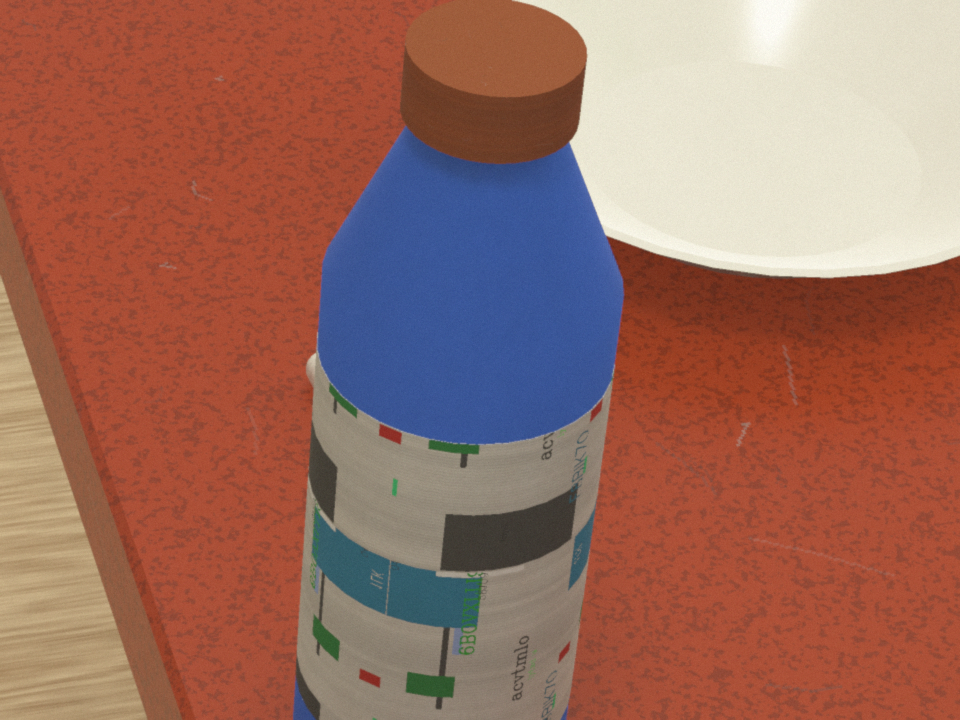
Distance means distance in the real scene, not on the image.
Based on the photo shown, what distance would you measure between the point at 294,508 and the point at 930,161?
7.92 inches

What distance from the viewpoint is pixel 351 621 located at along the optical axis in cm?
59.2

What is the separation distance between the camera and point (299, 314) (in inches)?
29.03

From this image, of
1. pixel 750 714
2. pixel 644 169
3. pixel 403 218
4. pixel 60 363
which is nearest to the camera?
pixel 403 218

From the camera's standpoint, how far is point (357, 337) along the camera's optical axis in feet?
1.824

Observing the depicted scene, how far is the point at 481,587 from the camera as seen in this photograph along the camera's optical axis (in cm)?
58.0

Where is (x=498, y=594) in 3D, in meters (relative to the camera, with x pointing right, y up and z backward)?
(0.003, -0.041, -0.582)

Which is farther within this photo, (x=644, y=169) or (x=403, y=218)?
(x=644, y=169)

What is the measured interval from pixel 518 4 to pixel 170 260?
0.215 meters

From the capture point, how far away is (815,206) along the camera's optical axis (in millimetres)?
780

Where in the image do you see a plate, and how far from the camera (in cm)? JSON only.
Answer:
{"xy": [773, 131], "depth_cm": 80.4}

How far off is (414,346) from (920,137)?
28.6 centimetres

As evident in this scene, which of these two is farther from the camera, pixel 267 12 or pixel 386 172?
pixel 267 12

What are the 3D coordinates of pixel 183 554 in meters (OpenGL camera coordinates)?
(-0.060, -0.040, -0.671)

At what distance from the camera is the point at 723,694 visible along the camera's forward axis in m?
0.651

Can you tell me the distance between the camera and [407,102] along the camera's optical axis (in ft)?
1.776

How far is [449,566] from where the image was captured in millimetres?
576

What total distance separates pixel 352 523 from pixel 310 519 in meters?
0.017
